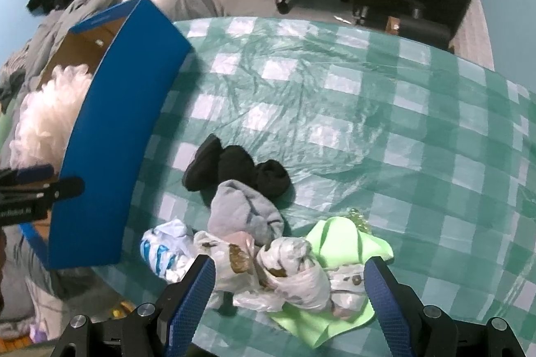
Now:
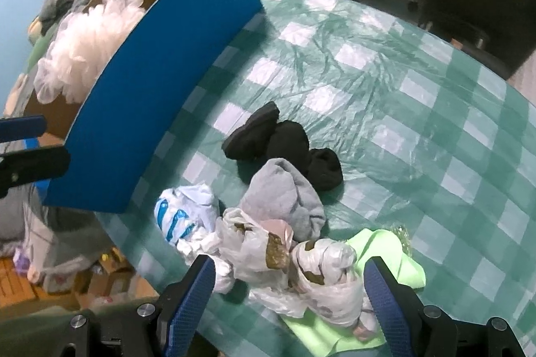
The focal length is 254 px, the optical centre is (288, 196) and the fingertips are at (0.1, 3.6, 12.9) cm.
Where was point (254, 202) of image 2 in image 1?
[217, 222]
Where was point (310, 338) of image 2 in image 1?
[299, 329]
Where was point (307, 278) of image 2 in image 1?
[272, 274]
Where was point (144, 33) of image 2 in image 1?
[96, 96]
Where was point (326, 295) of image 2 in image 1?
[291, 285]
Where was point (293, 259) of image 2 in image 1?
[258, 261]
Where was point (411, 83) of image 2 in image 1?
[335, 77]
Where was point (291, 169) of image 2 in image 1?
[241, 186]
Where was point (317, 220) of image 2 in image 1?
[276, 224]
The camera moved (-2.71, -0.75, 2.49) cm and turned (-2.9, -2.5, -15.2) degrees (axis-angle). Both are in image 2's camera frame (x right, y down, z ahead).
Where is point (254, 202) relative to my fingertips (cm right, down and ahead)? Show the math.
In image 1: (217, 222)
Lens distortion: too large to triangulate
Depth by eye ≈ 17.5 cm
Right of the camera = (x - centre x) · depth / focal length = (254 - 288) · 17.5 / 254 = -2.3 cm
Down from the camera = (y - centre y) · depth / focal length = (202 - 196) · 17.5 / 254 = 0.4 cm
From the fingertips = (right, down, depth) - fingertips = (-2.3, 0.4, 17.5) - (0.1, 3.6, 12.9) = (-2.4, -3.2, 4.6) cm
If I closed now, would that point be between the fingertips? no
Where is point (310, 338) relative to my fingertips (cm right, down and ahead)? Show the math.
In image 1: (299, 329)
Lens distortion: too large to triangulate
Depth by eye ≈ 16.6 cm
Right of the camera ≈ 1.6 cm
Down from the camera ≈ 10.5 cm
From the fingertips = (right, down, depth) - fingertips = (1.6, 10.5, 16.6) - (0.1, 3.6, 12.9) = (1.5, 6.9, 3.7) cm
If I closed now, would that point be between the fingertips? no
